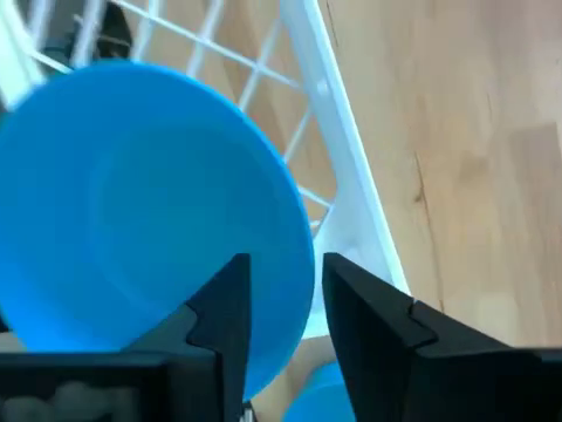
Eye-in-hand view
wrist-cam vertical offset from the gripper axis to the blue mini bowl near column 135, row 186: 13 millimetres up
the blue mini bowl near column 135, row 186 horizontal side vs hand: left
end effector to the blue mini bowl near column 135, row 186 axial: 41 millimetres
